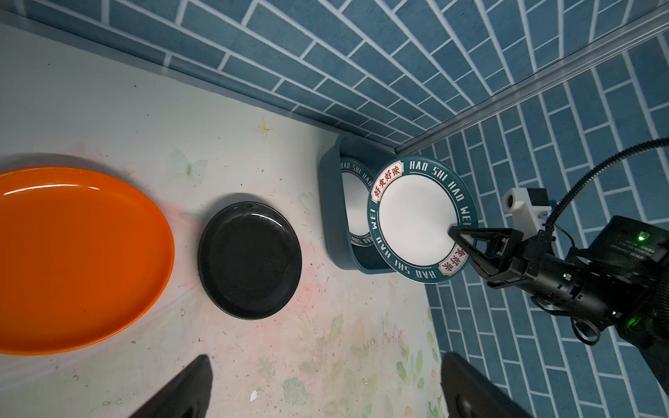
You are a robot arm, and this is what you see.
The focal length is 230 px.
Prompt: Give the depth of point (590, 122) relative to the camera. Measure in inches. Just the number.
Response: 18.9

Prompt: When you look at this picture and think about how far things are from the camera, which would you say is nearer, point (191, 102) or point (152, 274)?
Response: point (152, 274)

Prompt: what is distance between point (234, 330) and point (191, 102)
Measure in inches. Just the number.
Response: 11.6

Prompt: Depth of point (281, 130) from the viewer? Measure in inches. Just the number.
Response: 16.5

Prompt: What's the z-distance of point (234, 330) from the camera? Measure in inches. Just the number.
Response: 11.9

Prompt: Can you tell how far point (118, 105) is from the camera? Measure in inches. Just the number.
Response: 10.5

Prompt: How far from the camera would you say point (538, 32) is? Measure in inches. Just the number.
Response: 15.4

